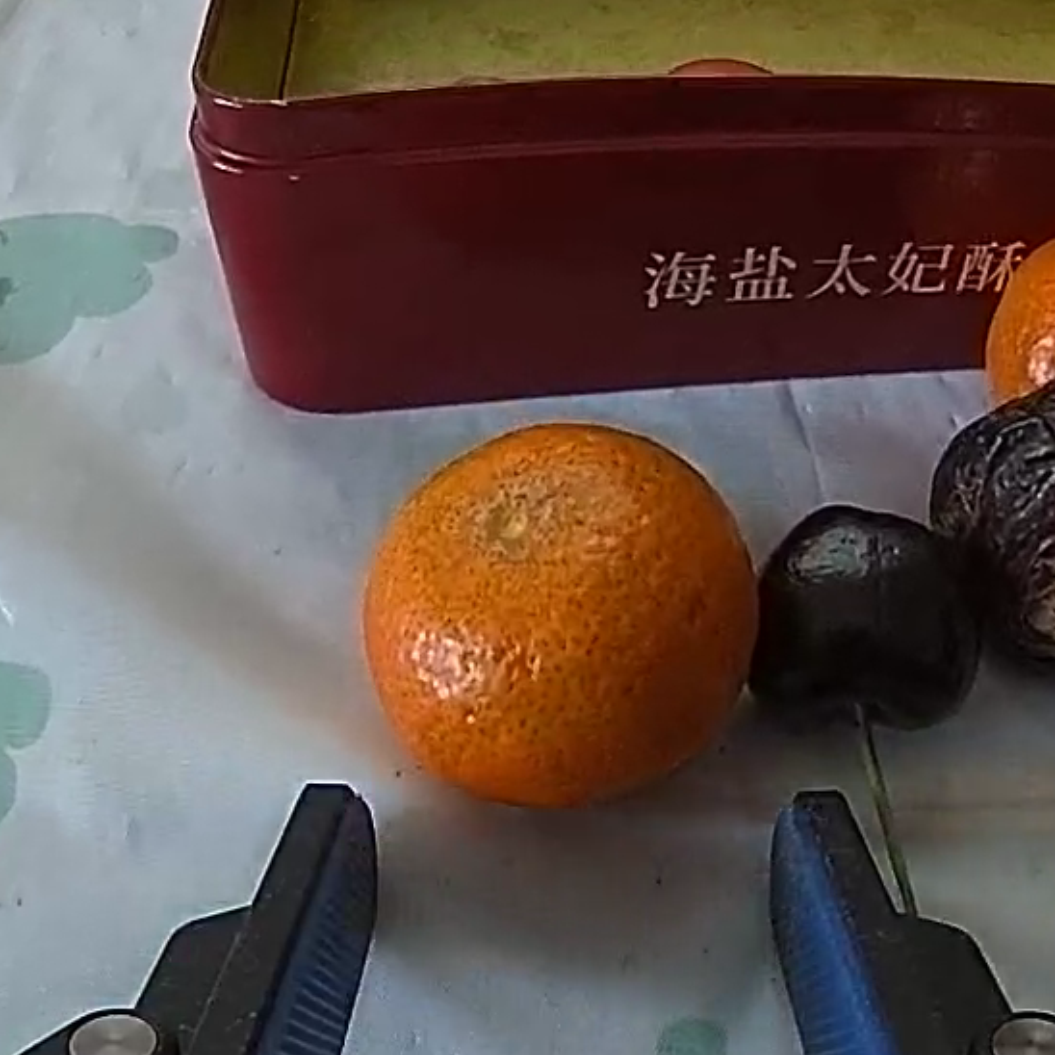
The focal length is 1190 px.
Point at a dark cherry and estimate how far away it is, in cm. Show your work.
Pixel: (865, 601)
Opposite edges: (860, 711), (881, 512)
Size in pixels = sqrt((881 - 860)^2 + (711 - 512)^2) = 200 px
Physical size: about 2.3 cm
Distance from the camera = focal length * physical size / size in pixels = 1190 * 2.3 / 200 = 13.7 cm
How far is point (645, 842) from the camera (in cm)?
12.9
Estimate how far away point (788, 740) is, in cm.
13.7
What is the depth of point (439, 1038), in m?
0.114
